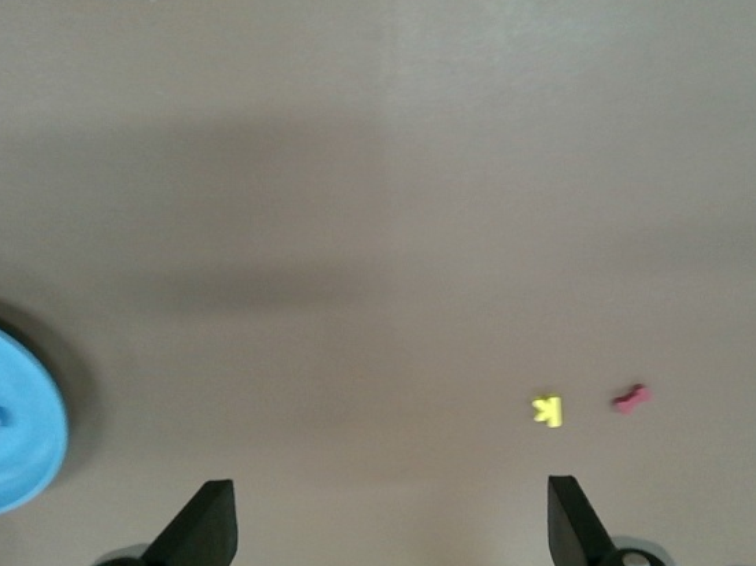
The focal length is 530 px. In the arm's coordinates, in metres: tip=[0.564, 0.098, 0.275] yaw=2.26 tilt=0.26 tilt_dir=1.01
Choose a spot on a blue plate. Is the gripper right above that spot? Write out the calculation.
Blue plate: pixel (17, 429)
Going straight down, the gripper lands at: (381, 245)
Error right in the image: about -0.309 m
Error up in the image: about -0.146 m
Image right, in the arm's axes = (cos(yaw), sin(yaw)) = (cos(2.26), sin(2.26)) = (-0.636, 0.772)
Image up, in the arm's axes = (-sin(yaw), cos(yaw)) = (-0.772, -0.636)
Move = error right * image right + error up * image up = -0.309 * (-0.636, 0.772) + (-0.146) * (-0.772, -0.636) = (0.309, -0.146) m
Target = tip + move = (0.564, 0.098) + (0.309, -0.146) = (0.873, -0.048) m
Distance to move = sqrt(0.309^2 + (-0.146)^2) = 0.342 m
Lined up (within 0.02 m)? 0.342 >= 0.02, so no
